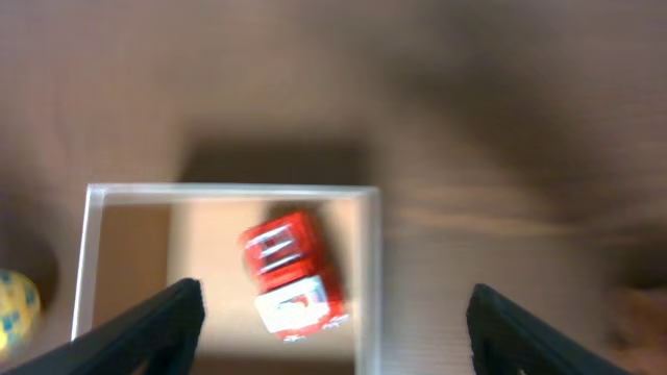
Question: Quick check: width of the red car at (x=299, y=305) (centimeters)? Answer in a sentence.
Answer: The physical width of the red car at (x=299, y=305) comes out to 5.4 centimeters.

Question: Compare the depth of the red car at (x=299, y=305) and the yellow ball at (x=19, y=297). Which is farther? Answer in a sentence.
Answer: When the red car at (x=299, y=305) and the yellow ball at (x=19, y=297) are compared by camera distance, the farther is the yellow ball.

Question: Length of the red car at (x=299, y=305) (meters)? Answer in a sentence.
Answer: In the real world, the longest dimension of the red car at (x=299, y=305) is about 0.084 meters.

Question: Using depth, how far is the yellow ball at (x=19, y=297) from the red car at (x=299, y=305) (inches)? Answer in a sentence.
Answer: The yellow ball at (x=19, y=297) and the red car at (x=299, y=305) sit about 9.6 inches from each other.

